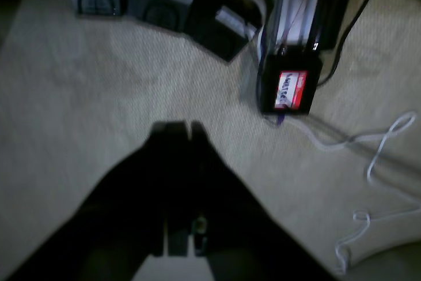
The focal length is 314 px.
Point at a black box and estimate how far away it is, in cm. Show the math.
Pixel: (289, 89)
Edge pixels: (260, 82), (316, 82)
Size in pixels = 316 - 260 = 56 px
Physical size ≈ 10.6 cm
Depth = focal length · physical size / size in pixels = 314 · 10.6 / 56 = 59.4 cm
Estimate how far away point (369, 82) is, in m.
0.680
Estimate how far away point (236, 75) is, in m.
0.661
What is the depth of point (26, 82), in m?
0.689
